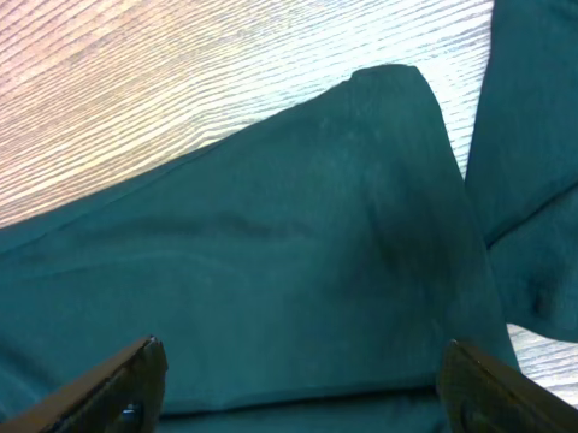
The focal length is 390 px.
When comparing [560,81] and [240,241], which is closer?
[560,81]

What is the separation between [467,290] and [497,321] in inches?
0.96

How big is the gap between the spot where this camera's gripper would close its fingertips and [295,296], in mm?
162

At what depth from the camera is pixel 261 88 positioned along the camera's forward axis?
254 mm

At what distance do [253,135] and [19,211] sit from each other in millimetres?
205

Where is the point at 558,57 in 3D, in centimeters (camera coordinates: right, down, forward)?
(14.4, -8.5, 20.2)

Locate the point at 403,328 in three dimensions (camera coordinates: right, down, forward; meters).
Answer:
(0.071, 0.069, 0.237)

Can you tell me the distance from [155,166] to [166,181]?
1.3 centimetres

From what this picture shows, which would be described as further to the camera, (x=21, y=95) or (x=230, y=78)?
(x=21, y=95)

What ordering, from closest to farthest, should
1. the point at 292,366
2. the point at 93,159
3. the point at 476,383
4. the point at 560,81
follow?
the point at 476,383 → the point at 560,81 → the point at 292,366 → the point at 93,159

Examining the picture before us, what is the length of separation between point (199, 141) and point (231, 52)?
0.06 metres

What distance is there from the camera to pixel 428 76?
0.740 ft

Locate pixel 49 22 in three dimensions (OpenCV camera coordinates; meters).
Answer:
(-0.179, -0.146, 0.295)

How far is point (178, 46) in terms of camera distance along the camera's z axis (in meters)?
0.27

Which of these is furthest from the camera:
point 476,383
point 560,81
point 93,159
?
point 93,159

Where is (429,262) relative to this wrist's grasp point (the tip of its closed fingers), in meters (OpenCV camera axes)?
(0.081, -0.007, 0.134)

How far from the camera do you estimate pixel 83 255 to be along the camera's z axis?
11.79 inches

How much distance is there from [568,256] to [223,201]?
20.7 centimetres

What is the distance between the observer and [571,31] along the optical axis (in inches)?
7.83

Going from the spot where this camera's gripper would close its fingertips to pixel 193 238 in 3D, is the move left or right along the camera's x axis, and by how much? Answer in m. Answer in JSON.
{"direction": "left", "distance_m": 0.069}

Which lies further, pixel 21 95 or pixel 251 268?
pixel 21 95

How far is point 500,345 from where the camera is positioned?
222mm

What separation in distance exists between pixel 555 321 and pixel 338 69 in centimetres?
19.2

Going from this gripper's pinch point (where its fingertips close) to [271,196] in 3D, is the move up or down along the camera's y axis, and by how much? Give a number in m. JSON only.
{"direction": "up", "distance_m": 0.047}

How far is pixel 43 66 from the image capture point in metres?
0.30

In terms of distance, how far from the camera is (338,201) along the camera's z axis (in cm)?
24.3

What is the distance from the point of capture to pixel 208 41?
0.859ft
